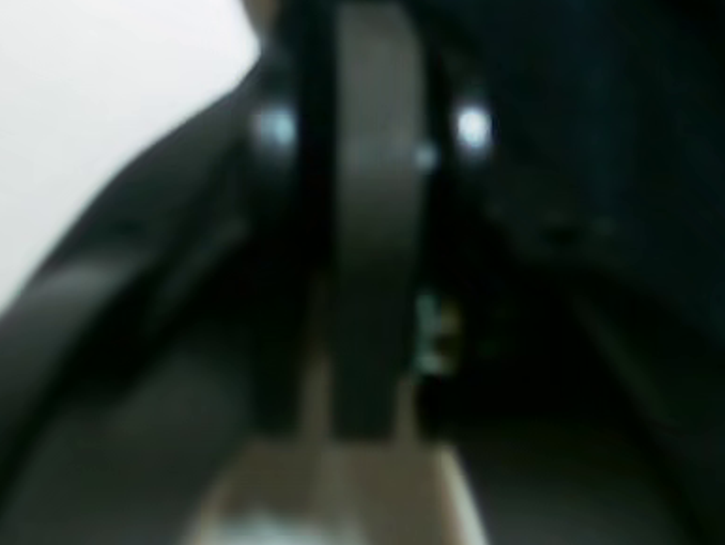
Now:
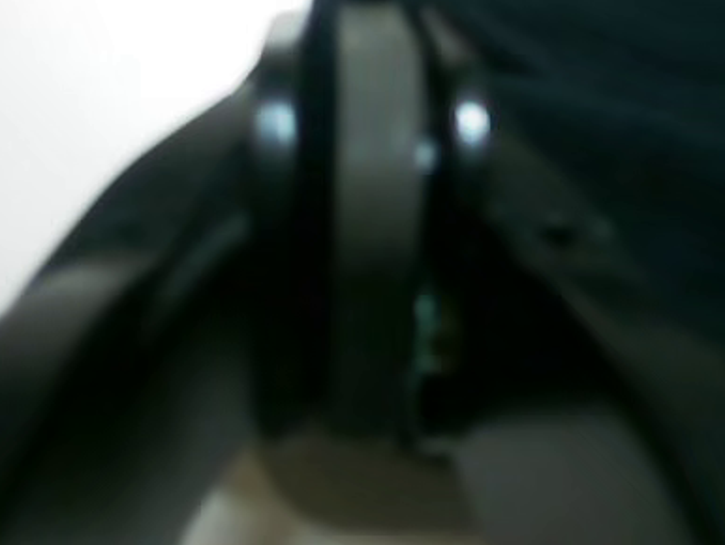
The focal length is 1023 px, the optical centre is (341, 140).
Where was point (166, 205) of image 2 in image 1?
on the gripper
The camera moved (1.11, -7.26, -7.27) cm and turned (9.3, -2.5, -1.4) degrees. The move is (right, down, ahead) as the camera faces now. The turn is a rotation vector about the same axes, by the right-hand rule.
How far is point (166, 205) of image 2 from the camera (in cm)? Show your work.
Same point in image 1: it moves with the camera, so can't triangulate
Depth by eye ≈ 9.0 cm
